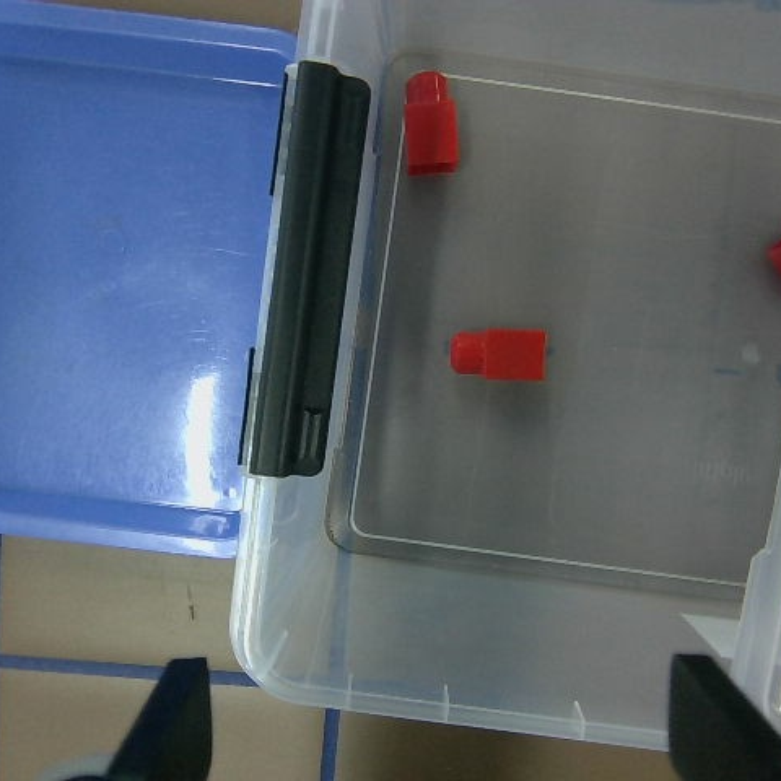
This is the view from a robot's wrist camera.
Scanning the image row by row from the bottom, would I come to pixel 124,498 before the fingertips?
No.
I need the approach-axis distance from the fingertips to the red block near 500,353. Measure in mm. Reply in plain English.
It's 308 millimeters.
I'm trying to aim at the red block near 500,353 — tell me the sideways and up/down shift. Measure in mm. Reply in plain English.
Needs 57 millimeters to the right and 50 millimeters up to point at the red block near 500,353.
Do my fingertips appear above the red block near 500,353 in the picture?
No.
